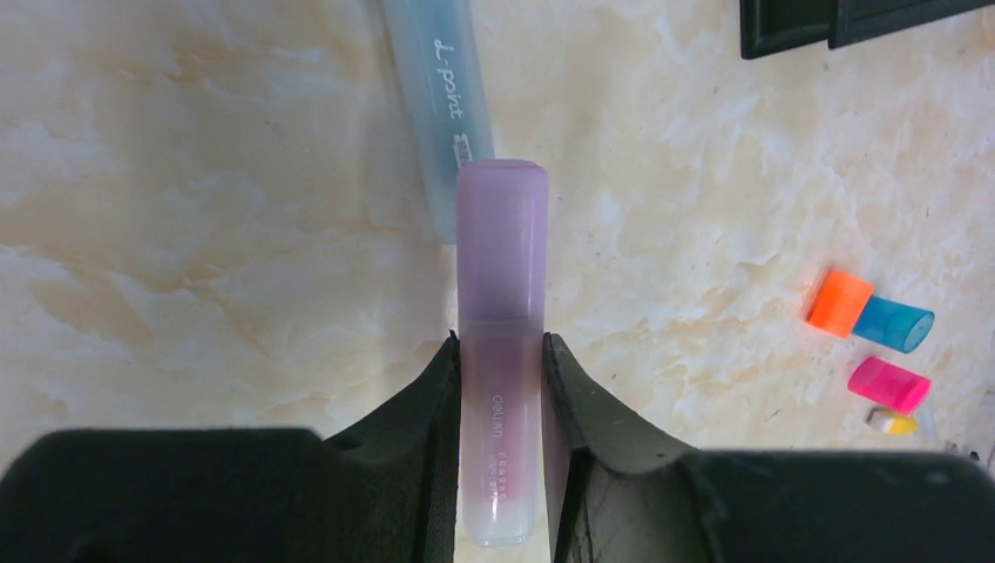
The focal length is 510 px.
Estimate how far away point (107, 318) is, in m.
0.14
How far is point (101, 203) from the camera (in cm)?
13.0
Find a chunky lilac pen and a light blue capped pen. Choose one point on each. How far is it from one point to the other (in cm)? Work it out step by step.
Chunky lilac pen: at (502, 459), depth ≈ 14.6 cm
Light blue capped pen: at (438, 106), depth ≈ 14.2 cm
Offset in the image plane ≈ 10.2 cm
Depth offset = 14.6 − 14.2 = 0.4 cm
Distance = √(offset in the image plane² + depth offset²) = √(10.2² + 0.4²) = 10.2 cm
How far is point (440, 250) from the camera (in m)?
0.17
